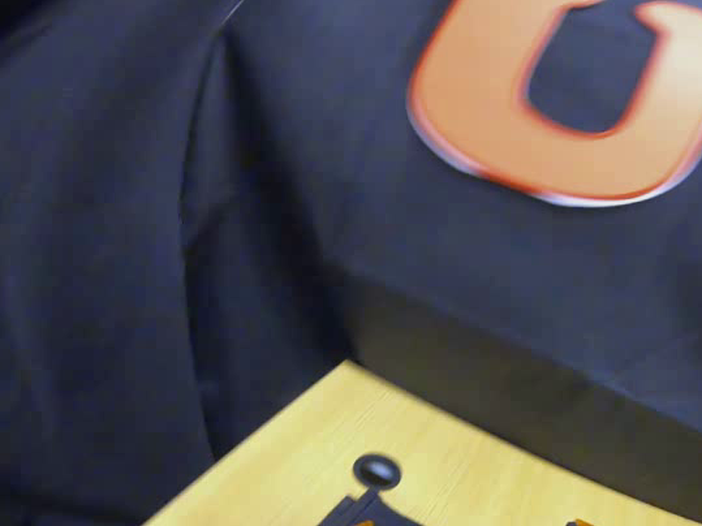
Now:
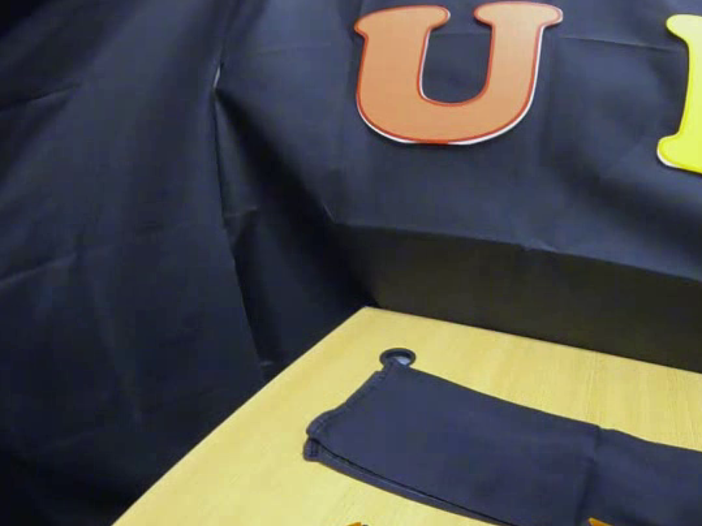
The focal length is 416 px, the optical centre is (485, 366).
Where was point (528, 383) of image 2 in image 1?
out of view
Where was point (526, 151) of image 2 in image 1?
[647, 244]
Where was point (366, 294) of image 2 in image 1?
[347, 345]
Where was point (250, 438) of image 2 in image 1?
out of view
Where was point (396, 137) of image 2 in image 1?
[458, 156]
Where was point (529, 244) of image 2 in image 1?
[594, 369]
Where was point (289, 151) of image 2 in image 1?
[295, 134]
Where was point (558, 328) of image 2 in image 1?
[582, 464]
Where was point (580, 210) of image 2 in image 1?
[681, 346]
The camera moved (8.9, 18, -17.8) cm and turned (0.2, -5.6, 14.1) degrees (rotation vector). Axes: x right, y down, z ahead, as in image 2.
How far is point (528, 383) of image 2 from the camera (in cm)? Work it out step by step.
In image 1: out of view, so can't triangulate
Depth ≈ 62.7 cm
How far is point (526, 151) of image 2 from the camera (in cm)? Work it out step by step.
In image 1: (647, 244)
Lens distortion: too large to triangulate
Depth ≈ 51.3 cm
